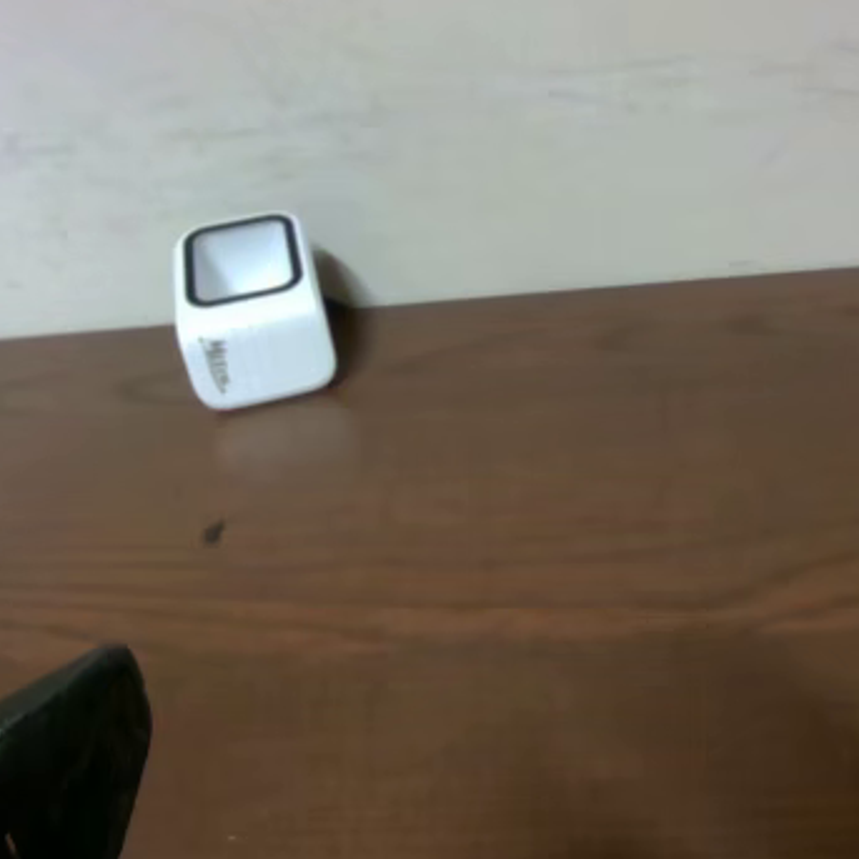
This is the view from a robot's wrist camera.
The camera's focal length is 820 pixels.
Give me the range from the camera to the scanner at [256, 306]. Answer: It's 482 millimeters away.
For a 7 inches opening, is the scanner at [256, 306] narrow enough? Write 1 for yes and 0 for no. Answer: 1
